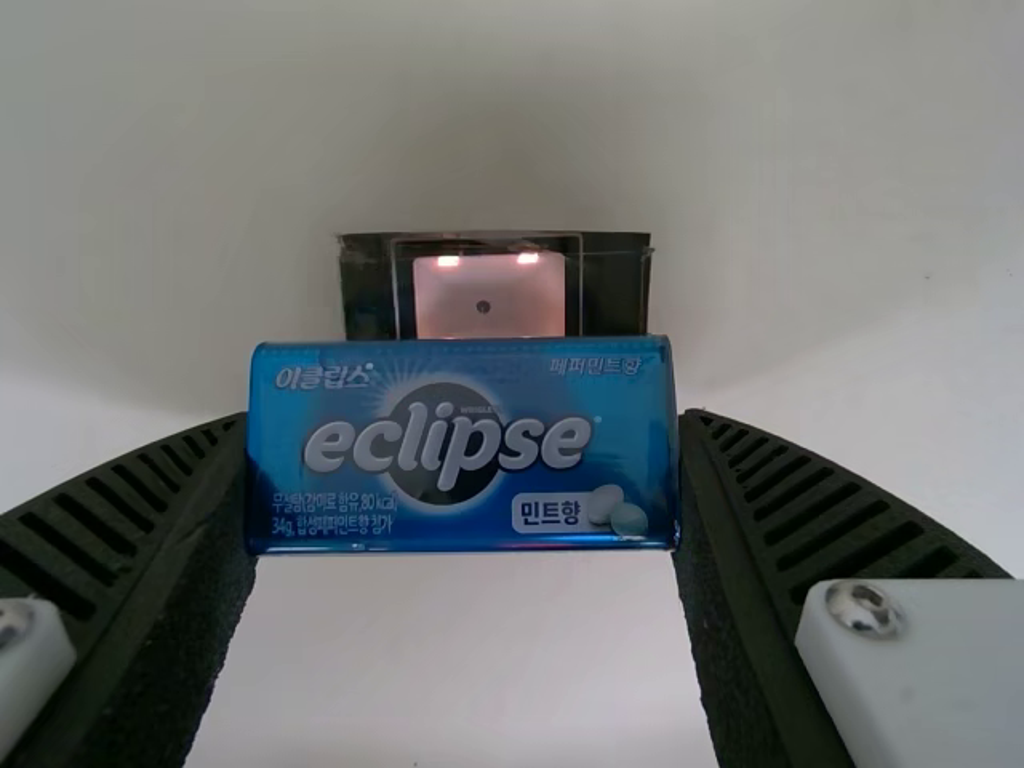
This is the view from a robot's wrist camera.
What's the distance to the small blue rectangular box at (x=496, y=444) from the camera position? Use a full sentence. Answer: From the viewpoint of this photo, the small blue rectangular box at (x=496, y=444) is 10.4 centimetres away.
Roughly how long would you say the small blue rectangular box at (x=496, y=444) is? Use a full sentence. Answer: The physical length of the small blue rectangular box at (x=496, y=444) comes to roughly 7.3 centimetres.
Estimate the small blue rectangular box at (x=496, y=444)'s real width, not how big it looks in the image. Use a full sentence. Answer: Side to side, the width of the small blue rectangular box at (x=496, y=444) is about 3.5 centimetres.
